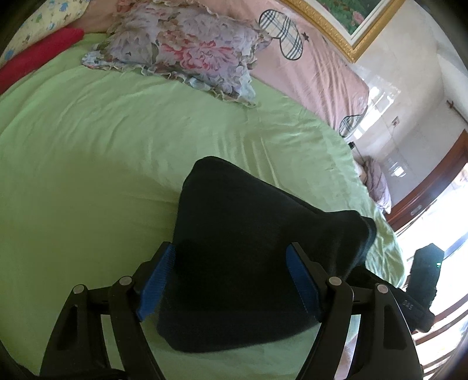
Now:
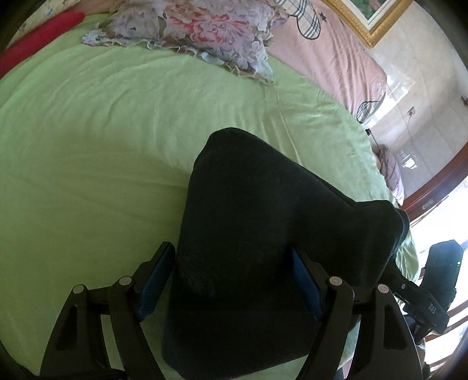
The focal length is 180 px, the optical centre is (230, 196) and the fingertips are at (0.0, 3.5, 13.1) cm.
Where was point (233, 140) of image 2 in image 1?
[215, 166]
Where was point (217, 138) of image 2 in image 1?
[201, 164]
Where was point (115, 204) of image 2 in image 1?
[119, 214]
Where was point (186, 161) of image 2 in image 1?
[175, 182]
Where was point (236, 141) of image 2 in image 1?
[217, 167]
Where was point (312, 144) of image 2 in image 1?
[290, 161]
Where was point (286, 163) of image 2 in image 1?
[258, 183]
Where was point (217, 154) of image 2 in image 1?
[201, 177]
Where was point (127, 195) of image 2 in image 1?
[128, 207]
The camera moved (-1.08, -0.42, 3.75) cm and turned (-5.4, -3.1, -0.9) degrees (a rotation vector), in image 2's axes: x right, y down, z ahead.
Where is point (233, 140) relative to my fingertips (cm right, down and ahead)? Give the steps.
In image 1: (215, 166)
Lens distortion: small
Corrected for the turn = (215, 166) rotated by (5.4, 3.1, 0.9) degrees = (225, 148)
Parallax in x = 225 - 233 = -8 px, too small to triangulate
Depth ≈ 12.2 cm
Right of the camera = (x - centre x) · depth / focal length = (233 - 230) · 12.2 / 180 = 0.2 cm
Down from the camera = (y - centre y) · depth / focal length = (140 - 196) · 12.2 / 180 = -3.8 cm
From the fingertips = (right, down, depth) - fingertips = (0.2, -3.8, 12.2) - (0.0, 3.5, 13.1) = (0.2, -7.3, -0.9) cm
Between the fingers? no
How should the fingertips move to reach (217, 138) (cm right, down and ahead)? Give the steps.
In image 1: (201, 164)
Lens distortion: small
Corrected for the turn = (201, 164) rotated by (5.4, 3.1, 0.9) degrees = (211, 146)
Parallax in y = 146 - 138 = 8 px, too small to triangulate
Depth ≈ 12.6 cm
Right of the camera = (x - centre x) · depth / focal length = (217 - 230) · 12.6 / 180 = -0.9 cm
Down from the camera = (y - centre y) · depth / focal length = (138 - 196) · 12.6 / 180 = -4.1 cm
From the fingertips = (right, down, depth) - fingertips = (-0.9, -4.1, 12.6) - (0.0, 3.5, 13.1) = (-0.9, -7.6, -0.5) cm
Between the fingers? no
